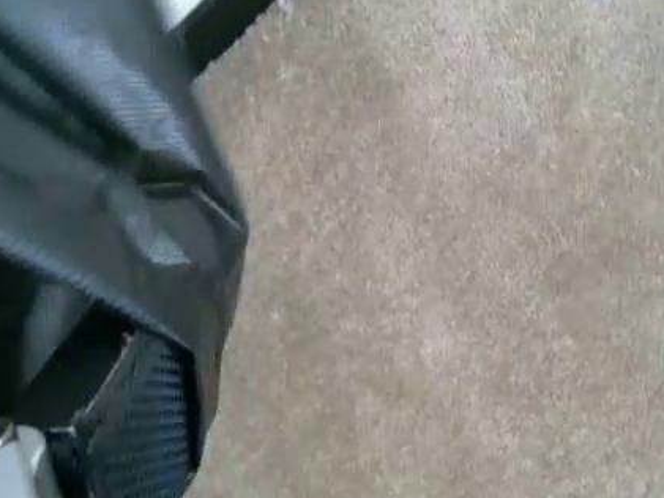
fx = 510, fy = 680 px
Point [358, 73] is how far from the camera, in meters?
Maybe 0.497 meters.
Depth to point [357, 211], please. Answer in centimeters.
Estimated at 47.6 centimeters.
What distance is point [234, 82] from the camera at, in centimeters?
Roughly 54.0 centimeters from the viewpoint.
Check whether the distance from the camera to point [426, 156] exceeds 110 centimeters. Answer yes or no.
No
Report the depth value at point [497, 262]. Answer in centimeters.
Somewhere near 42.6 centimeters.
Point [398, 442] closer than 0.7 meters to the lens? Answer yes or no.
Yes
